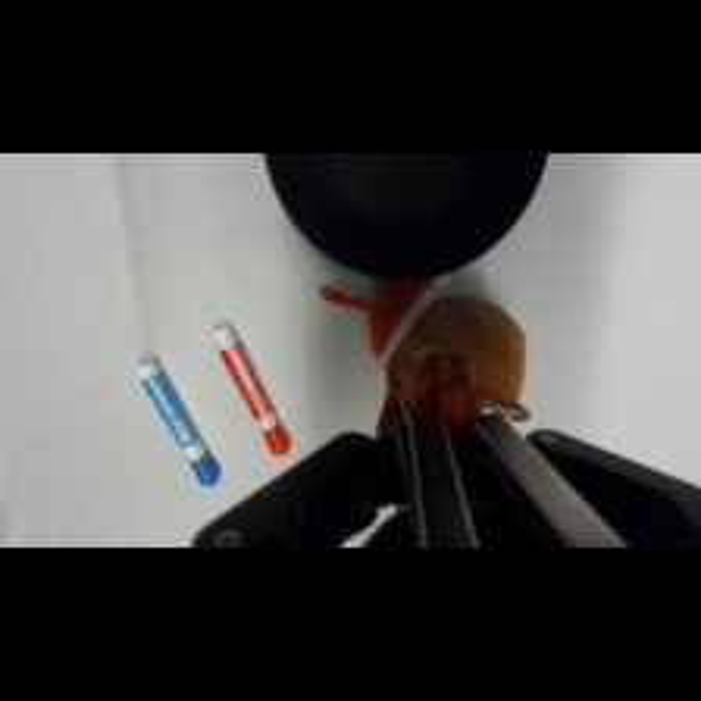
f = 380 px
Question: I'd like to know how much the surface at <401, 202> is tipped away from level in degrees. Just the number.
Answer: 1

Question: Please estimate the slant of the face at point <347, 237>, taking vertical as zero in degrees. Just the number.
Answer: 26

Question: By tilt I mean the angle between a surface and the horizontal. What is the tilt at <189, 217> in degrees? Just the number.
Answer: 0

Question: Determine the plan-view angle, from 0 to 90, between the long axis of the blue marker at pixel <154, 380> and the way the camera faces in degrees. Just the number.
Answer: 25

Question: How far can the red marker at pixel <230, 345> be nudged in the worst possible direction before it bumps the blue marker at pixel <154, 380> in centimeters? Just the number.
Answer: 5.3

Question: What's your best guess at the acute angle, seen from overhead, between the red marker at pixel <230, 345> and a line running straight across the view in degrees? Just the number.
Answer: 67

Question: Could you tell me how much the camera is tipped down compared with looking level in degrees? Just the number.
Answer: 77

